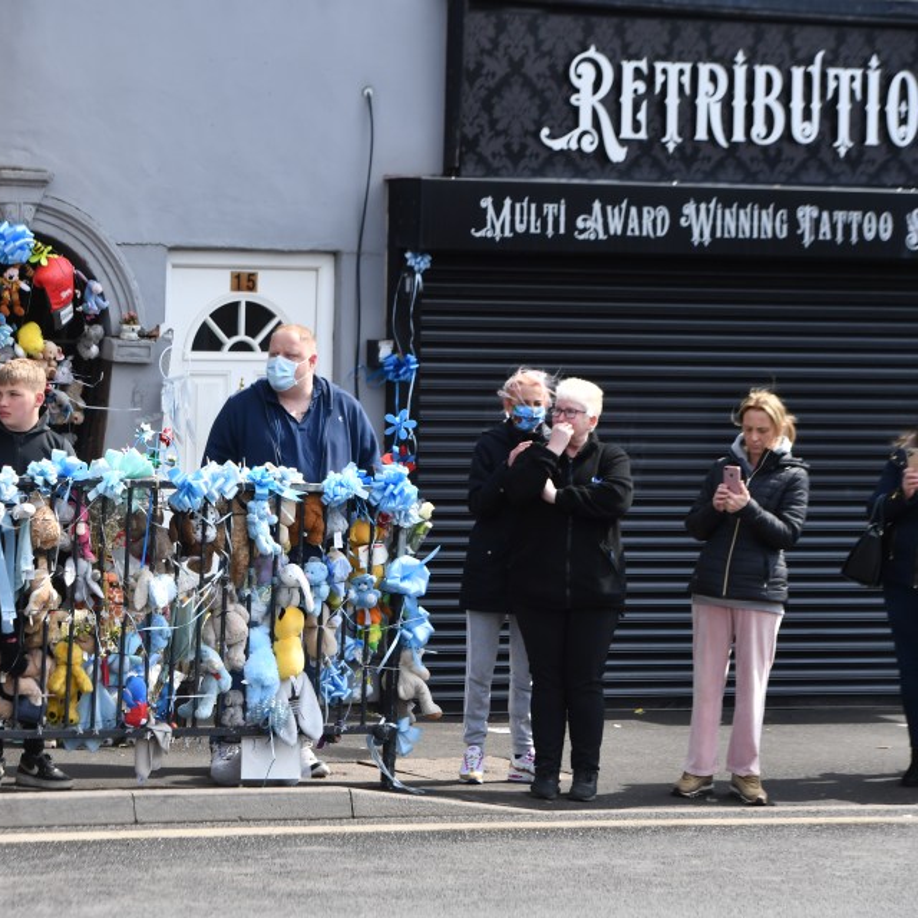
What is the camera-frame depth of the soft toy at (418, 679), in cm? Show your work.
Edges: (404, 648), (429, 719)
Actual size across the view ~ 32.3 cm
Size in the image = sqrt((429 - 404)**2 + (719 - 648)**2) = 75 px
Focal length ~ 3920 px
Distance from the camera = focal length * actual size / size in the image = 3920 * 32.3 / 75 = 1688.2 cm
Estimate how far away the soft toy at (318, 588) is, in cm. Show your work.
Edges: (311, 557), (319, 614)
Actual size across the view ~ 24.2 cm
Size in the image = sqrt((319 - 311)**2 + (614 - 557)**2) = 58 px
Distance from the camera = focal length * actual size / size in the image = 3920 * 24.2 / 58 = 1635.6 cm
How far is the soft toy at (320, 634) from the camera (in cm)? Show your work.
Edges: (323, 609), (323, 658)
Actual size across the view ~ 21.0 cm
Size in the image = 658 - 609 = 49 px
Distance from the camera = focal length * actual size / size in the image = 3920 * 21.0 / 49 = 1680.0 cm
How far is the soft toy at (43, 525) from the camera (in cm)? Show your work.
Edges: (43, 499), (47, 550)
Actual size across the view ~ 20.7 cm
Size in the image = sqrt((47 - 43)**2 + (550 - 499)**2) = 51 px
Distance from the camera = focal length * actual size / size in the image = 3920 * 20.7 / 51 = 1591.1 cm
